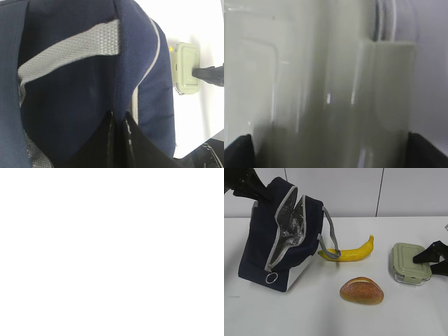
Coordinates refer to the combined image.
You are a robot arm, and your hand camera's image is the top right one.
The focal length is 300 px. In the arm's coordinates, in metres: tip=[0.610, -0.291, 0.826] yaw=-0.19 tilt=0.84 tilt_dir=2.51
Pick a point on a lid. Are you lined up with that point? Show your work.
Lid: pixel (313, 78)
Going straight down, the gripper lands at: (329, 154)
Error right in the image ≈ 0.009 m (measured in the arm's xy plane; from this camera angle, the point appears left of the landing spot)
Error up in the image ≈ 0.032 m
Image right, in the arm's axes = (cos(yaw), sin(yaw)) = (cos(-0.19), sin(-0.19)) = (0.982, -0.189)
Image up, in the arm's axes = (-sin(yaw), cos(yaw)) = (0.189, 0.982)
Move = error right × image right + error up × image up = 0.009 × (0.982, -0.189) + 0.032 × (0.189, 0.982) = (0.015, 0.030) m
Goal = tip + move = (0.610, -0.291) + (0.015, 0.030) = (0.625, -0.261) m
Length of the move = √(0.015² + 0.030²) = 0.034 m
Lined up (within 0.02 m)? 0.034 ≥ 0.02, so no
